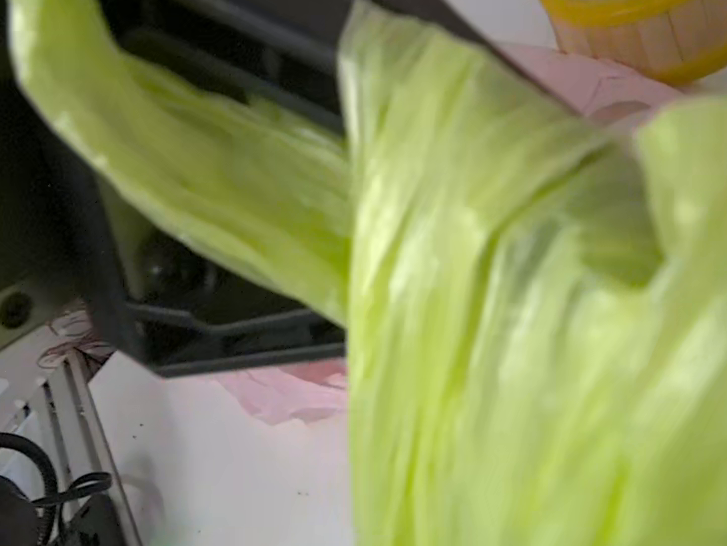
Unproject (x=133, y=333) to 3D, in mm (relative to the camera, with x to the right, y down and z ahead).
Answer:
(-37, 10, 110)

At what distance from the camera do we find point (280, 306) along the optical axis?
0.106 metres

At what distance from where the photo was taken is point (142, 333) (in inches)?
4.31

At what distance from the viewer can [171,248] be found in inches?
4.17

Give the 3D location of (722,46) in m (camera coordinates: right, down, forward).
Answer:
(0.212, -0.123, 0.402)

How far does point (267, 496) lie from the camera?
432 mm

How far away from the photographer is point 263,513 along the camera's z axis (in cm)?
42.7

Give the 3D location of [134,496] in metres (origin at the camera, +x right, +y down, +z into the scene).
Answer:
(-0.176, 0.162, 0.513)

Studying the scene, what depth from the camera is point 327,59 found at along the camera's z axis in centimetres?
7.6

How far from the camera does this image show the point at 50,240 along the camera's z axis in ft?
0.365

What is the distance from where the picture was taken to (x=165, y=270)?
0.106 metres

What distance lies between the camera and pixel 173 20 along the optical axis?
0.085 metres
